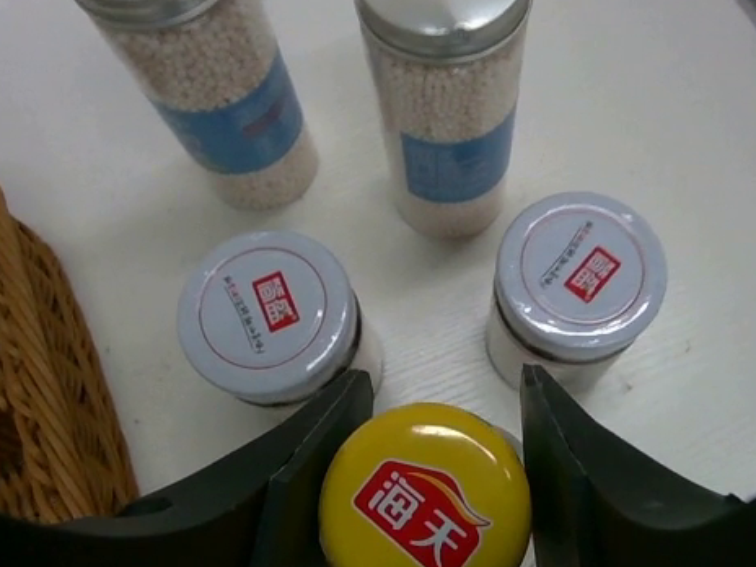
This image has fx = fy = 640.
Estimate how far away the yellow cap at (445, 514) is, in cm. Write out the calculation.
Real size ~ 3.1 cm
Endpoints: (320, 514), (530, 514)
Size in the image = 530 - 320 = 210 px
Distance = focal length * real size / size in the image = 640 * 3.1 / 210 = 9.4 cm
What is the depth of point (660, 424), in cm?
30.7
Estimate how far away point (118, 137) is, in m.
0.35
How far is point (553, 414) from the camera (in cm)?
10.8
